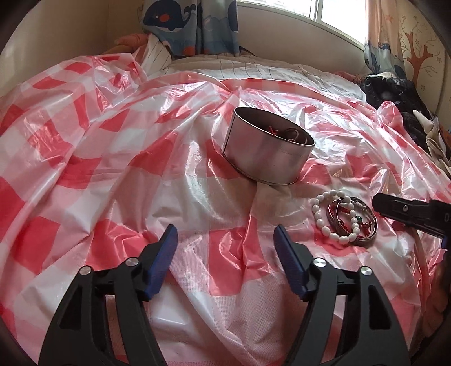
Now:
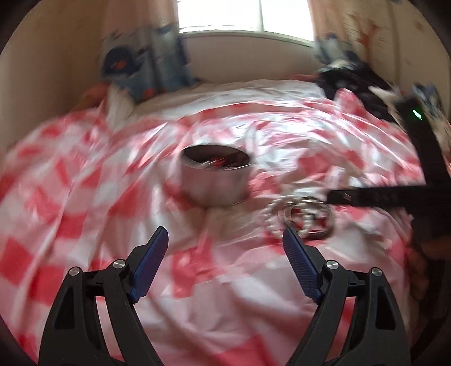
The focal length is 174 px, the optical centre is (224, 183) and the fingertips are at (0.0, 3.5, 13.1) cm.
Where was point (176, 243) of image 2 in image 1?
[217, 218]
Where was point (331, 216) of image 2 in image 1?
[373, 225]
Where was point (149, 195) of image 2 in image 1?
[185, 151]
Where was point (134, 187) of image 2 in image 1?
[169, 138]
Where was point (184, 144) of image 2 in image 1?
[229, 106]
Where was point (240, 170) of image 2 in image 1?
[302, 147]
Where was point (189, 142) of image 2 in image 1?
[235, 105]
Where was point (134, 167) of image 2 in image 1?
[167, 117]
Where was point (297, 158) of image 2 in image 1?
[345, 153]
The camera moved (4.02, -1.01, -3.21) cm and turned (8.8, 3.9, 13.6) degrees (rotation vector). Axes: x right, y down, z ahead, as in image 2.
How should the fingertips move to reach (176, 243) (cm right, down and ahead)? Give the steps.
In image 1: (217, 218)
Lens distortion: small
Corrected for the turn = (217, 218) rotated by (-8.8, -3.9, -13.6) degrees = (217, 249)
Disparity in x = 217 - 176 = 41 px
Pixels from centre = 217 - 224 = -7 px
Depth = (focal length × move right - pixels from centre × move ahead) / disparity = (174 × 4.02 - (-7) × (-3.21)) / 41 = (699.48 - 22.47) / 41 = 677.01 / 41 = 16.5 cm
Right of the camera ≈ -4.8 cm
Down from the camera ≈ 6.1 cm
From the fingertips = (right, down, depth) - fingertips = (-4.8, 6.1, 16.5) - (0.0, 3.5, 13.1) = (-4.8, 2.6, 3.4) cm
Between the fingers? no
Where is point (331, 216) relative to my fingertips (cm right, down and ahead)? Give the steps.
In image 1: (373, 225)
Lens distortion: too large to triangulate
Depth by eye ≈ 17.6 cm
Right of the camera ≈ 12.8 cm
Down from the camera ≈ 3.9 cm
From the fingertips = (right, down, depth) - fingertips = (12.8, 3.9, 17.6) - (0.0, 3.5, 13.1) = (12.8, 0.4, 4.5) cm
Between the fingers? no
